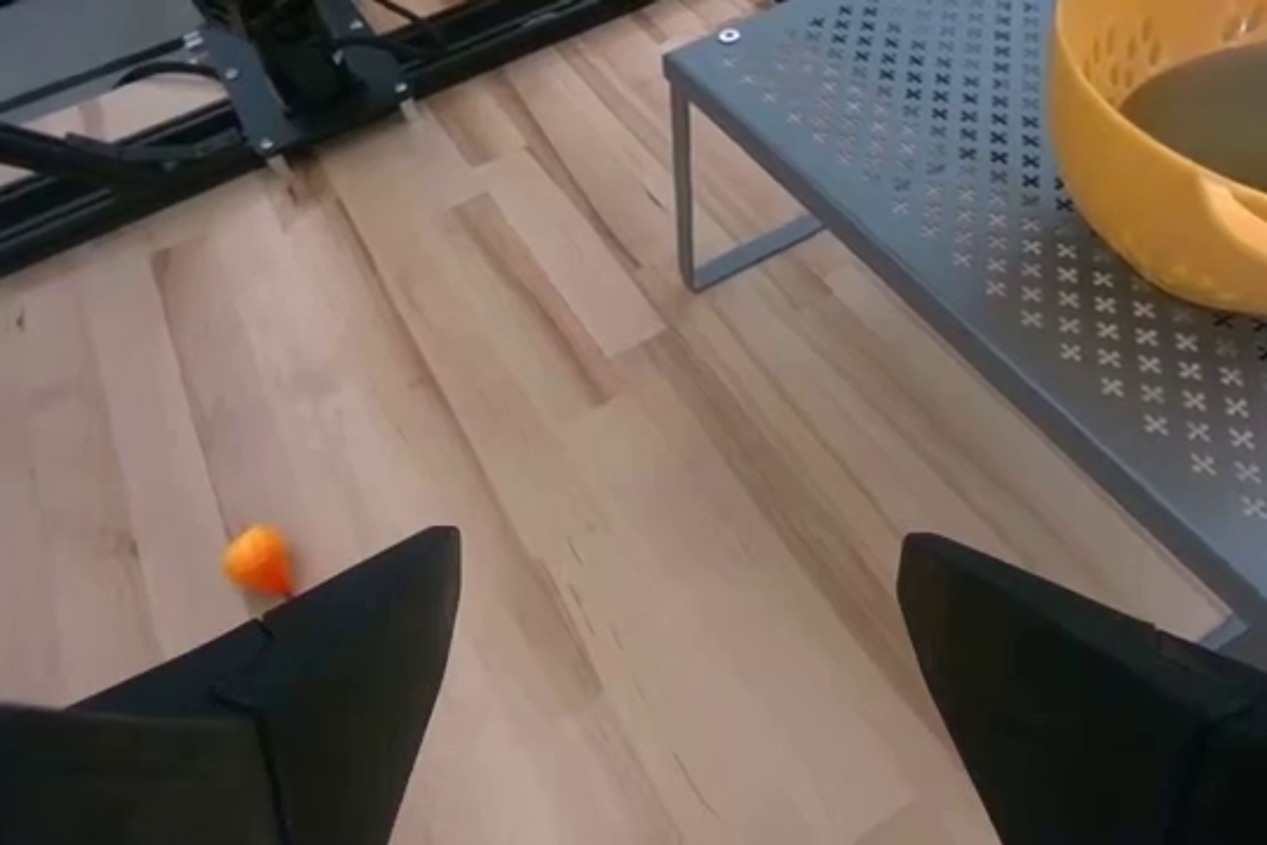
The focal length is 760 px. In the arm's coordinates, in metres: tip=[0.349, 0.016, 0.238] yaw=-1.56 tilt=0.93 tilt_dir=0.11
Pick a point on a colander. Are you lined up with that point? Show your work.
Colander: at (1242, 249)
Where the gripper would land if lowered straight down: (722, 791)
Offset right in the picture ≈ 0.121 m
Offset up in the picture ≈ 0.078 m
Picture right, in the arm's axes = (cos(yaw), sin(yaw)) = (cos(-1.56), sin(-1.56)) = (0.011, -1.000)
Picture up, in the arm's axes = (-sin(yaw), cos(yaw)) = (1.000, 0.011)
Move = offset right × picture right + offset up × picture up = 0.121 × (0.011, -1.000) + 0.078 × (1.000, 0.011) = (0.079, -0.120) m
Target = tip + move = (0.349, 0.016) + (0.079, -0.120) = (0.428, -0.104) m
Distance to move = √(0.079² + (-0.120)²) = 0.144 m
Lined up (within 0.02 m)? 0.144 ≥ 0.02, so no
